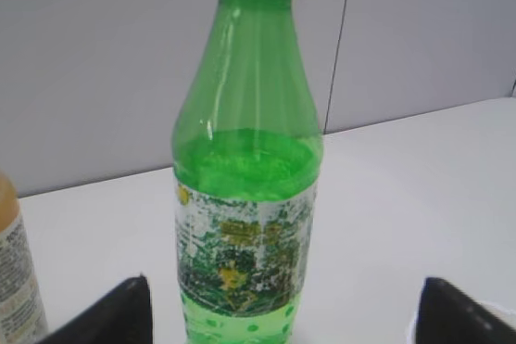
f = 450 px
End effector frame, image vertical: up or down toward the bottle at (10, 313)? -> down
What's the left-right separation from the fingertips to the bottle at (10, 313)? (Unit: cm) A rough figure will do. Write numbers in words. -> left by twelve centimetres
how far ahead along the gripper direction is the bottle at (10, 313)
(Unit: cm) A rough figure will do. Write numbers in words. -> seven centimetres
